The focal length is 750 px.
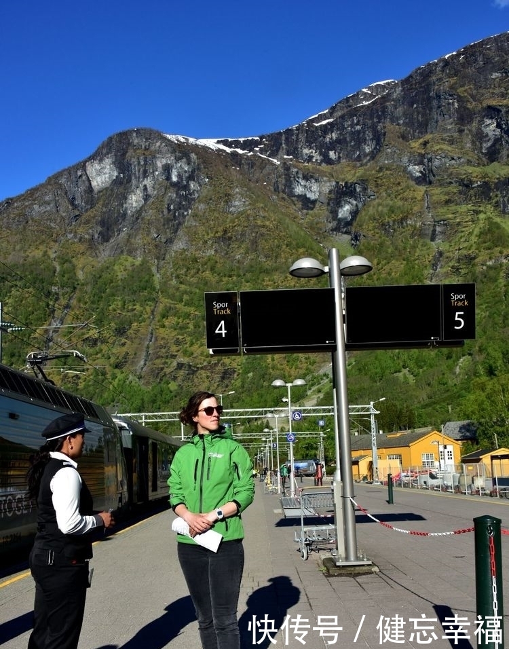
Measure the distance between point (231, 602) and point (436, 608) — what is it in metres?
3.71

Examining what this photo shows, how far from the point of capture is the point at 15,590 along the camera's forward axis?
10078mm

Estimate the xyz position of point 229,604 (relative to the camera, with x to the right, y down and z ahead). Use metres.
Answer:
(-0.16, 1.74, 4.64)

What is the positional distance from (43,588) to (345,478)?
698cm

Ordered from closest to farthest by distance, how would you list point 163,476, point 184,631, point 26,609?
point 184,631 < point 26,609 < point 163,476

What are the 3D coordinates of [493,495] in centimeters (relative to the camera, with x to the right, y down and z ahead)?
(960, 687, 3014)

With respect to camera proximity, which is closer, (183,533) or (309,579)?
(183,533)

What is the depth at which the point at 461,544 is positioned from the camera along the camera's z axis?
43.9 feet

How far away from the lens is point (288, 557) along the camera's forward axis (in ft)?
41.3

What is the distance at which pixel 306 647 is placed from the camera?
627cm

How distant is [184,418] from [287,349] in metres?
7.45

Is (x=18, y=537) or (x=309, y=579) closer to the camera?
(x=309, y=579)

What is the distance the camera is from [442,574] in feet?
32.2

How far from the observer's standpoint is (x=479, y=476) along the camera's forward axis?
3362cm

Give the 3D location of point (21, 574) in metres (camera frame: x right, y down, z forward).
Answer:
(-3.70, 3.96, 11.88)

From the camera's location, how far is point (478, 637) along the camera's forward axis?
5.24 metres

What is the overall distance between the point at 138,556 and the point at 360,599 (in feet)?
22.2

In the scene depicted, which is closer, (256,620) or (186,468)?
(186,468)

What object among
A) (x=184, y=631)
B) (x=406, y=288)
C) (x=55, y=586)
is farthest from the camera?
(x=406, y=288)

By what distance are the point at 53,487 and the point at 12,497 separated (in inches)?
332

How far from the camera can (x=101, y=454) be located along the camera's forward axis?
20.0m

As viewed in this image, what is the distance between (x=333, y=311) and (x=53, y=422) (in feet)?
25.2

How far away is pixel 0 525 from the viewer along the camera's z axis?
38.1 feet
